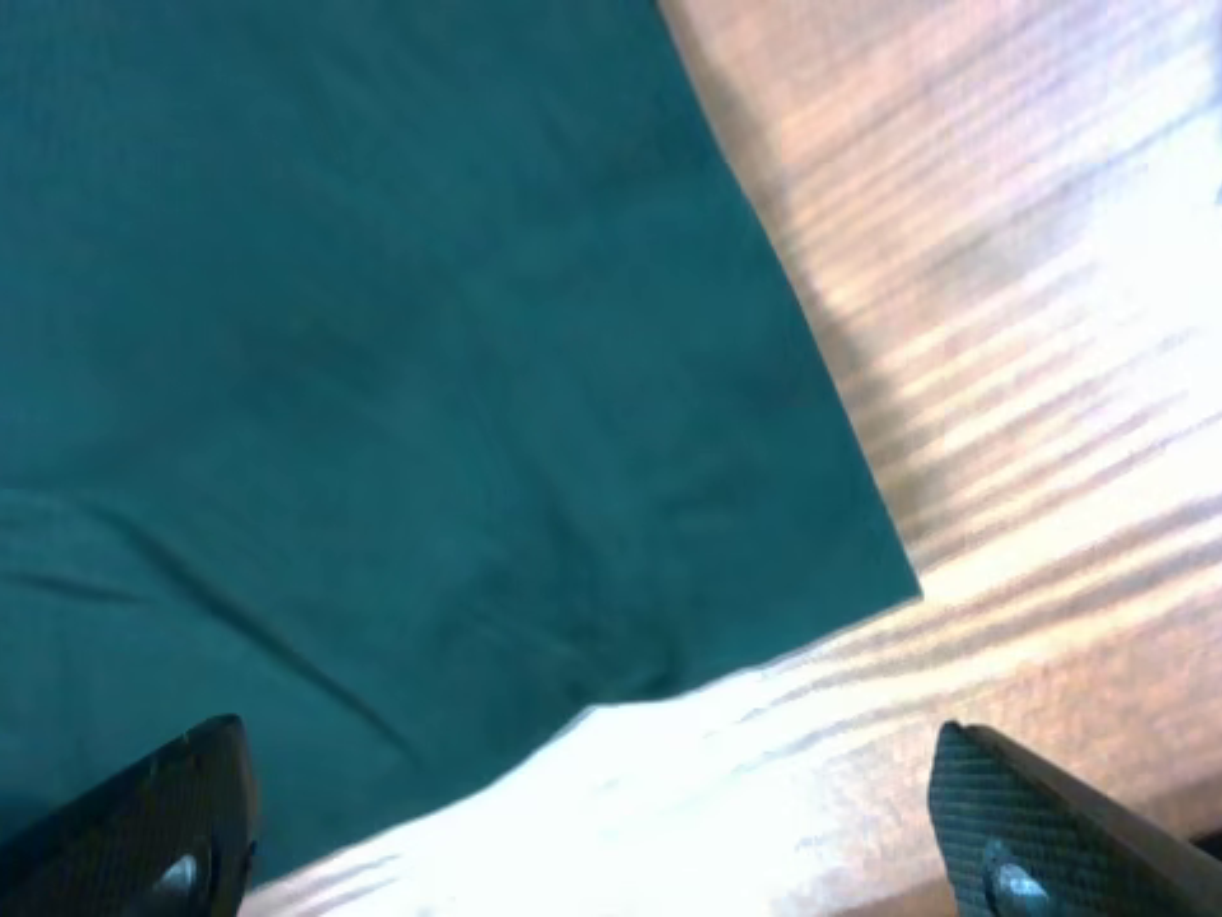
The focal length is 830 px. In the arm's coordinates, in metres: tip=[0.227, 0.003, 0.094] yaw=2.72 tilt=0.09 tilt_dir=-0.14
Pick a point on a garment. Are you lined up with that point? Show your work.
Garment: pixel (327, 434)
Going straight down, the gripper lands at: (653, 400)
Error right in the image ≈ -0.081 m
Error up in the image ≈ -0.012 m
Image right, in the arm's axes = (cos(yaw), sin(yaw)) = (cos(2.72), sin(2.72)) = (-0.912, 0.409)
Image up, in the arm's axes = (-sin(yaw), cos(yaw)) = (-0.409, -0.912)
Move = error right · image right + error up · image up = -0.081 · (-0.912, 0.409) + (-0.012) · (-0.409, -0.912) = (0.079, -0.022) m
New position = tip + move = (0.227, 0.003) + (0.079, -0.022) = (0.306, -0.019) m
Length of the move = √(0.079² + (-0.022)²) = 0.082 m
Lined up (within 0.02 m)? 0.082 ≥ 0.02, so no
